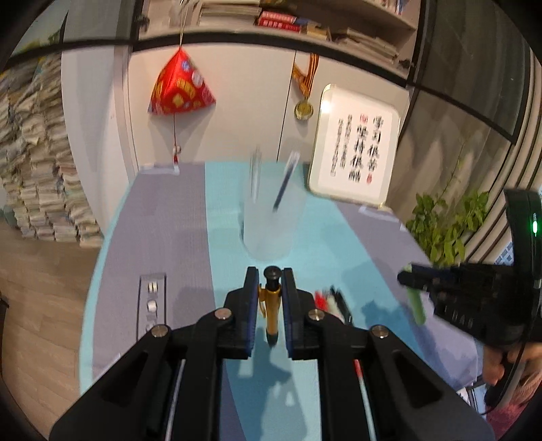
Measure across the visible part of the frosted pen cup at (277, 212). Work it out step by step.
Actual size ≈ 7.2 cm
Endpoints: (243, 211), (302, 213)
Size in the image = √((302 - 243)² + (213 - 211)²) = 59 px
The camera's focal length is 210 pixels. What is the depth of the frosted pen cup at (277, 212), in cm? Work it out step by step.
Depth = focal length · actual size / size in the image = 210 · 7.2 / 59 = 25.6 cm
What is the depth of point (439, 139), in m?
0.586
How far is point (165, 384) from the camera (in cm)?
4.3
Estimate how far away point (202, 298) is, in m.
0.230
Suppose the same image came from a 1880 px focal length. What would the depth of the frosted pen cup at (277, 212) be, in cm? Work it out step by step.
Depth = focal length · actual size / size in the image = 1880 · 7.2 / 59 = 229.4 cm
